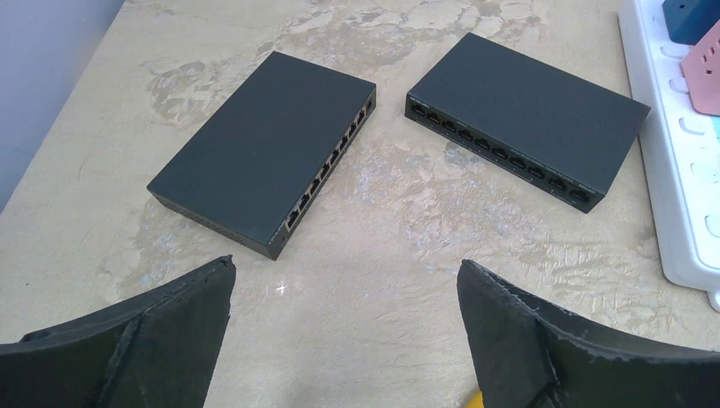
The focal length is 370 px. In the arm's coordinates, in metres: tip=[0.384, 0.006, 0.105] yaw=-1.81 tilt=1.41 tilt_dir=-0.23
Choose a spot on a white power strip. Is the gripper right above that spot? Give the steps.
White power strip: at (681, 132)
Going straight down, the gripper lands at: (358, 325)
Error right in the image: about 0.230 m
Error up in the image: about 0.124 m
Image right, in the arm's axes = (cos(yaw), sin(yaw)) = (cos(-1.81), sin(-1.81)) = (-0.237, -0.972)
Image up, in the arm's axes = (-sin(yaw), cos(yaw)) = (0.972, -0.237)
Move = error right * image right + error up * image up = 0.230 * (-0.237, -0.972) + 0.124 * (0.972, -0.237) = (0.066, -0.253) m
Goal = tip + move = (0.384, 0.006) + (0.066, -0.253) = (0.450, -0.247) m
Length of the move = sqrt(0.066^2 + (-0.253)^2) = 0.261 m
Lined up (within 0.02 m)? 0.261 >= 0.02, so no
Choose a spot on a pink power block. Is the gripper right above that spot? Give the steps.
Pink power block: at (700, 61)
Going straight down, the gripper lands at: (358, 325)
Error right in the image: about 0.254 m
Error up in the image: about 0.176 m
Image right, in the arm's axes = (cos(yaw), sin(yaw)) = (cos(-1.81), sin(-1.81)) = (-0.237, -0.972)
Image up, in the arm's axes = (-sin(yaw), cos(yaw)) = (0.972, -0.237)
Move = error right * image right + error up * image up = 0.254 * (-0.237, -0.972) + 0.176 * (0.972, -0.237) = (0.111, -0.289) m
Goal = tip + move = (0.384, 0.006) + (0.111, -0.289) = (0.495, -0.283) m
Length of the move = sqrt(0.111^2 + (-0.289)^2) = 0.310 m
Lined up (within 0.02 m)? 0.310 >= 0.02, so no
